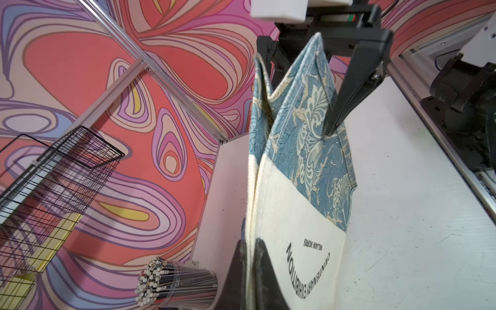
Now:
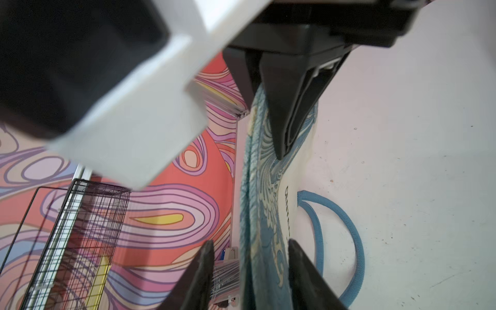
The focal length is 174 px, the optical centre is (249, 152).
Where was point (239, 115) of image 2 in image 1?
[222, 141]
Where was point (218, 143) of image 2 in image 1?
[198, 159]
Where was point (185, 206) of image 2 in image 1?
[154, 207]
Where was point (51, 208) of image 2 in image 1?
[17, 163]
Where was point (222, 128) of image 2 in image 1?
[204, 147]
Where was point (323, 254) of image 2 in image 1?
hidden
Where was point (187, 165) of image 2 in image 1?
[166, 168]
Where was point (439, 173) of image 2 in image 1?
[370, 186]
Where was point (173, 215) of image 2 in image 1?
[139, 212]
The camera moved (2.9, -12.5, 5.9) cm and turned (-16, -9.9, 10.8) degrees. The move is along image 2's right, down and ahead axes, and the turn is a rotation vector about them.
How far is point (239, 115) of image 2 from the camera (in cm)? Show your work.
In image 1: (222, 141)
Lens distortion: small
Corrected for the turn = (222, 141) rotated by (16, 9.9, -10.8) degrees = (245, 93)
Shift in y = 93 - 115 = -22 px
Pixels from centre = 93 - 152 = -59 px
Depth = (focal length * move down - pixels from centre * move ahead) / shift = (174 * (-12.5) - (-59) * 5.9) / (-22) = (-2175 - (-348.1)) / (-22) = -1826.9 / (-22) = 83.0 cm
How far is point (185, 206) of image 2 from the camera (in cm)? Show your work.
In image 1: (154, 207)
Lens distortion: small
Corrected for the turn = (154, 207) rotated by (16, 9.9, -10.8) degrees = (200, 167)
Shift in y = 167 - 206 = -39 px
Pixels from centre = 167 - 152 = 15 px
Depth = (focal length * move down - pixels from centre * move ahead) / shift = (174 * (-12.5) - 15 * 5.9) / (-39) = (-2175 - 88.5) / (-39) = -2263.5 / (-39) = 58.0 cm
